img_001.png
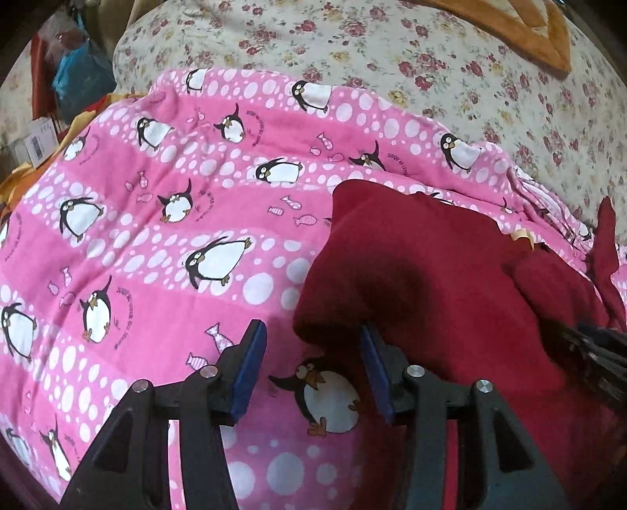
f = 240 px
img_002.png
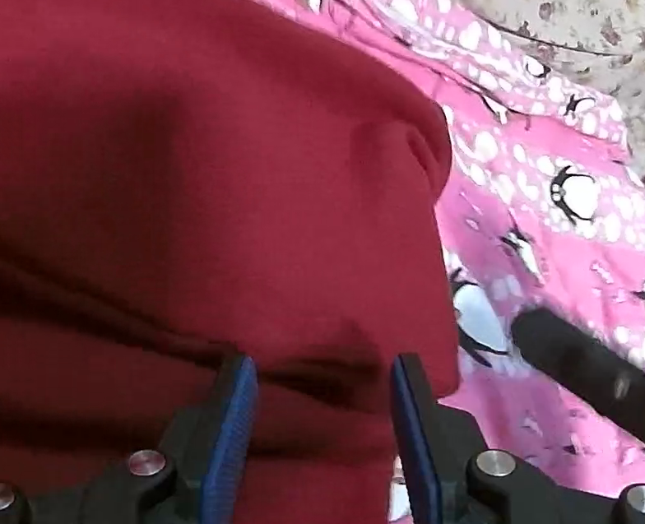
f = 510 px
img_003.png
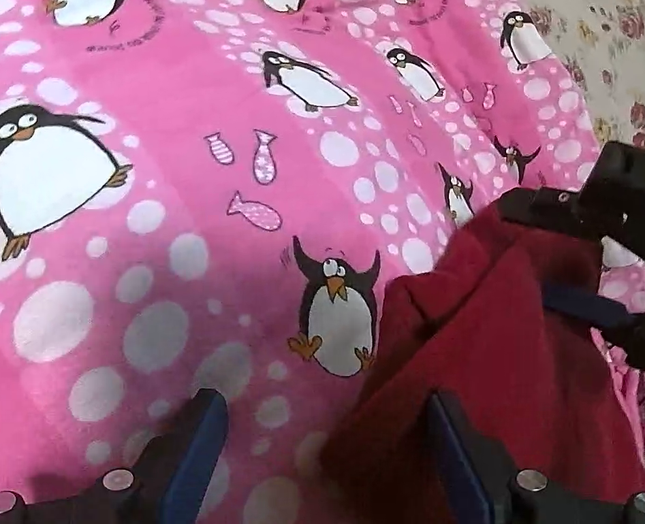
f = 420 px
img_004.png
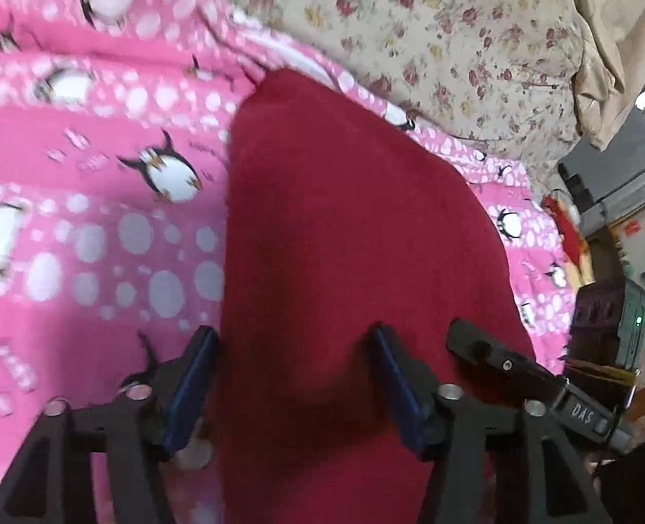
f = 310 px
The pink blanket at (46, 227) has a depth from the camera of 103 mm.
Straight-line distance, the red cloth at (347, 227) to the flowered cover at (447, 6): 389 mm.
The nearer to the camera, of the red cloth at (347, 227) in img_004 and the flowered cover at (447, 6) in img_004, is the red cloth.
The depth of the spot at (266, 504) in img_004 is 85 mm.
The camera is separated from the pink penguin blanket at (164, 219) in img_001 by 209 mm.
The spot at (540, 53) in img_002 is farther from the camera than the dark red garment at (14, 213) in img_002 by 286 mm.
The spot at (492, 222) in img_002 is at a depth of 310 mm.
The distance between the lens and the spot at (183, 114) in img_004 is 195 mm.
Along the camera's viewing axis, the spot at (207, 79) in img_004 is 210 mm out.
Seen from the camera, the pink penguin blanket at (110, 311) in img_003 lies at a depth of 102 mm.
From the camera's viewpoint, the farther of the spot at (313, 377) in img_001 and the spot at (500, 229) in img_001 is the spot at (500, 229) in img_001.
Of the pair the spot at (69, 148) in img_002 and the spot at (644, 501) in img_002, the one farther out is the spot at (69, 148) in img_002.
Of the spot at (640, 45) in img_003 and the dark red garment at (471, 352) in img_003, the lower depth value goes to the dark red garment at (471, 352) in img_003.
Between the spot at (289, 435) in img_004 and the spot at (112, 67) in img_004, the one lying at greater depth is the spot at (112, 67) in img_004.
